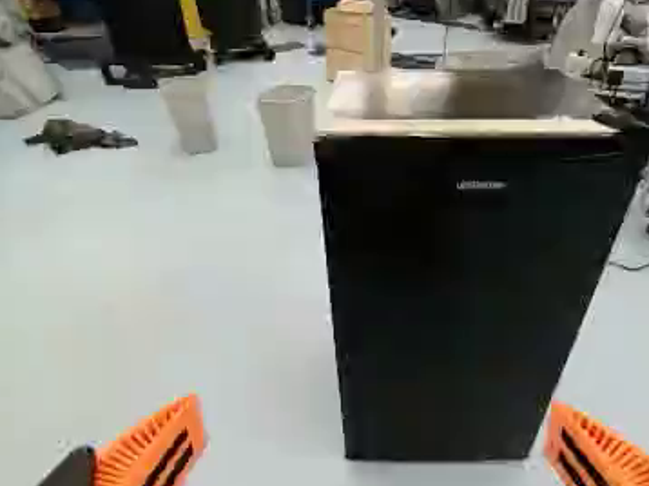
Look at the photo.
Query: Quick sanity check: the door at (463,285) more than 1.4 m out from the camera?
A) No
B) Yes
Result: A)
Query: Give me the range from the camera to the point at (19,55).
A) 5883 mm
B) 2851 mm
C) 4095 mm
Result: C)
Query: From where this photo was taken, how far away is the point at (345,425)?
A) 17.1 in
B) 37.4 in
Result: B)
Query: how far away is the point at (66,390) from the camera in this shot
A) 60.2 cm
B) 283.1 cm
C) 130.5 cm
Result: C)
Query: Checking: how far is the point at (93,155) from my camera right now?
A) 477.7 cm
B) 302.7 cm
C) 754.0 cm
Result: B)
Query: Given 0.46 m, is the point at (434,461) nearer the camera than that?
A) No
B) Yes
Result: A)
